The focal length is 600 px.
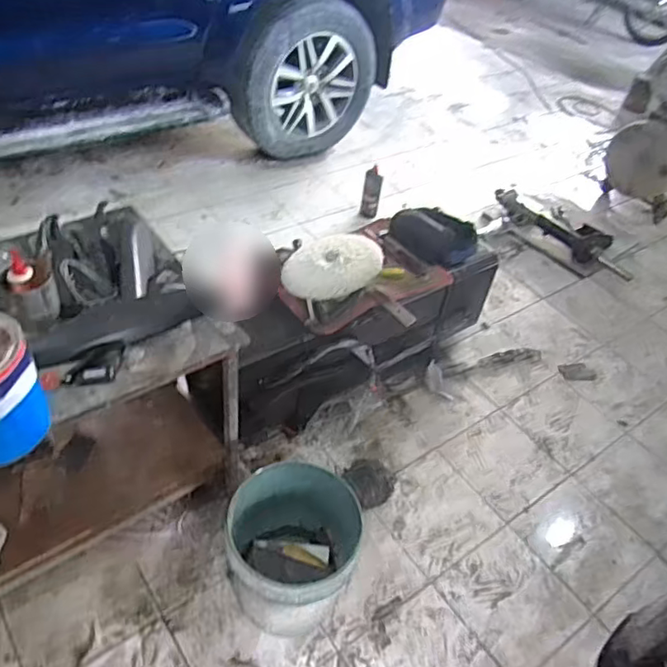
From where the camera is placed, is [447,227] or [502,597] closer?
[502,597]

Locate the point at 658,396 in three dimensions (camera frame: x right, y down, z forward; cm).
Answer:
(134.9, 26.2, 248.7)

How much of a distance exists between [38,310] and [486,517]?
4.462 ft

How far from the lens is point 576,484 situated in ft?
6.501

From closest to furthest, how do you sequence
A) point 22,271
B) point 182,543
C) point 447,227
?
point 22,271 < point 182,543 < point 447,227

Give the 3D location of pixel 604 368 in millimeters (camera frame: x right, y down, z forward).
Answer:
(1161, 150, 2563)

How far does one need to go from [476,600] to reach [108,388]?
111.8 cm

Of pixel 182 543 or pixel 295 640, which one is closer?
pixel 295 640

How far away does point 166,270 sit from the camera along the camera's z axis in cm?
145.0

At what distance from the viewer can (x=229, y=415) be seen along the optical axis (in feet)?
4.753

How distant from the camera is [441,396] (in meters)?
2.200

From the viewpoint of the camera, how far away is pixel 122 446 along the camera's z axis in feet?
5.494

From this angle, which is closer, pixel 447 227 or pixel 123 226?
pixel 123 226

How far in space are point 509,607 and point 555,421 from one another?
0.797 metres

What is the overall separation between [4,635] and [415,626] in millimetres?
990

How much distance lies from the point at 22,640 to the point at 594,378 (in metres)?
2.174

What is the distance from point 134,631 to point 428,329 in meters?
1.319

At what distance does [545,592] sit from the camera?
5.468 ft

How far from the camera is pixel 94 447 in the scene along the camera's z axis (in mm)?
1647

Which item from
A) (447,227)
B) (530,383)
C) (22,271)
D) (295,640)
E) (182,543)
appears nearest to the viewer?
(22,271)

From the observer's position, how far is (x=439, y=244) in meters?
2.160

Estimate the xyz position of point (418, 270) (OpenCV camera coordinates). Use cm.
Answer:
(29.3, -21.7, 205.6)

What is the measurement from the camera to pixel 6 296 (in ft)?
4.090
